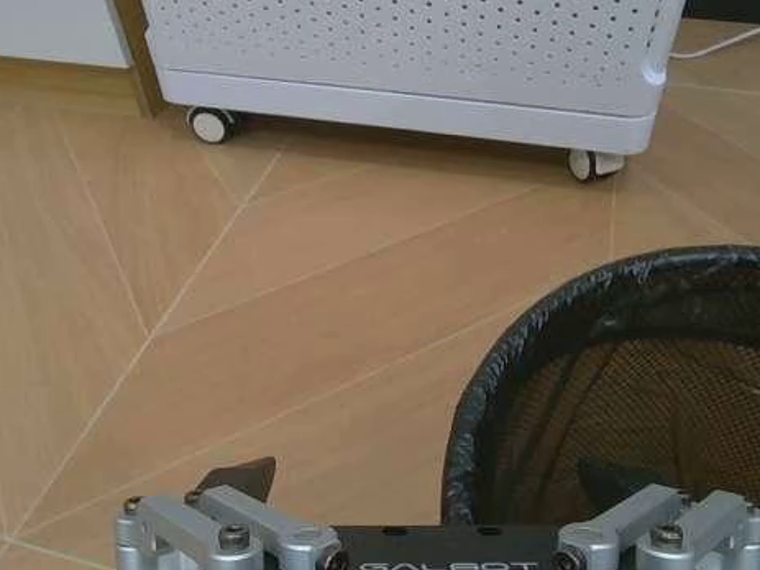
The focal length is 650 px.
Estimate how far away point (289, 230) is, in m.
0.69
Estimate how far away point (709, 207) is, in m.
0.70
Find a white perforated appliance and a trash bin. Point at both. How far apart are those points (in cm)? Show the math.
White perforated appliance: pixel (499, 28), depth ≈ 60.8 cm
Trash bin: pixel (744, 370), depth ≈ 28.5 cm
Difference across the image ≈ 30.3 cm
Depth difference = 60.8 - 28.5 = 32.3 cm
Distance = √(difference across the image² + depth difference²) = √(30.3² + 32.3²) = 44.3 cm
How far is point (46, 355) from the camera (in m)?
0.58
